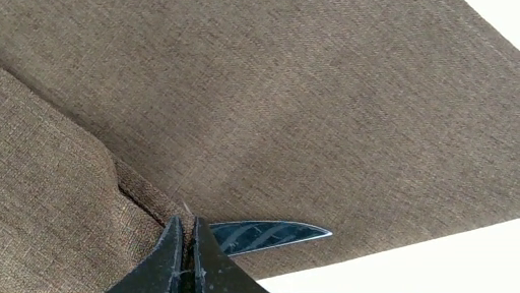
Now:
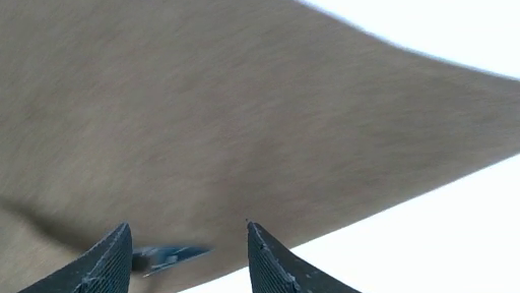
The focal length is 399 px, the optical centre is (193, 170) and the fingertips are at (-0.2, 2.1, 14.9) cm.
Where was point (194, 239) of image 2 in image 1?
[315, 219]
